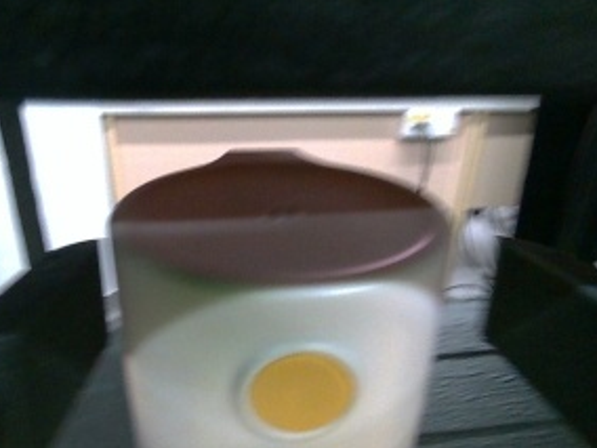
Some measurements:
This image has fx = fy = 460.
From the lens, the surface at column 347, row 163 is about 148 cm away.
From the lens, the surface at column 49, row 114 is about 123 cm away.
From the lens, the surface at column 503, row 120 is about 154 cm away.
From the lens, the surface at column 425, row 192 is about 157 cm away.
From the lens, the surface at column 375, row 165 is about 150 cm away.
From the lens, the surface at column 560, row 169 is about 142 cm away.
